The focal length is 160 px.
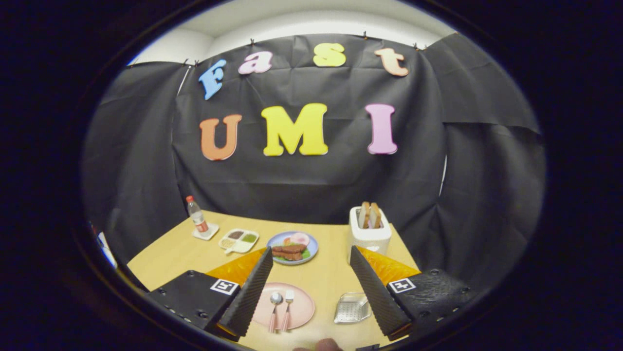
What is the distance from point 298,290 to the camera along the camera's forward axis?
1.023 ft

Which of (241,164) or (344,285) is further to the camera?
(241,164)

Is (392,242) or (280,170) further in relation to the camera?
(280,170)

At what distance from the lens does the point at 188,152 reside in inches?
31.07

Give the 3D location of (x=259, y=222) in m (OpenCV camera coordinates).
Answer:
(-0.282, 0.254, 0.724)

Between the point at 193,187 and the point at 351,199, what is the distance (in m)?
1.042

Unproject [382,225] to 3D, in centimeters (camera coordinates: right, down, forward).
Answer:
(21.0, 17.2, 44.3)

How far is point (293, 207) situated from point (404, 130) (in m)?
0.784

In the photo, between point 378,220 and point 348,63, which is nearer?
point 378,220

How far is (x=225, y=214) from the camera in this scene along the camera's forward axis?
0.862 m

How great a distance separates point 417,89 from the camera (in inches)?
24.22

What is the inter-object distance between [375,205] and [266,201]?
22.85 inches

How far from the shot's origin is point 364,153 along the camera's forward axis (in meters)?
0.763

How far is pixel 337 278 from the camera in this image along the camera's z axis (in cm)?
38.8

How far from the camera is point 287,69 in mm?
683

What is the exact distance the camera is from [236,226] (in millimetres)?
660

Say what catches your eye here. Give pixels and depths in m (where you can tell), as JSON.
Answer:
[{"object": "pink plate", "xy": [299, 309]}, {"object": "wire cutlery holder", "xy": [351, 308]}, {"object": "spoon", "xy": [275, 309]}, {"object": "wooden table", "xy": [330, 280], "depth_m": 0.380}, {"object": "white toaster", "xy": [370, 233], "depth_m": 0.403}, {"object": "divided dish", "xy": [239, 241], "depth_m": 0.535}]

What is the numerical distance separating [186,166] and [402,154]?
53.72 inches
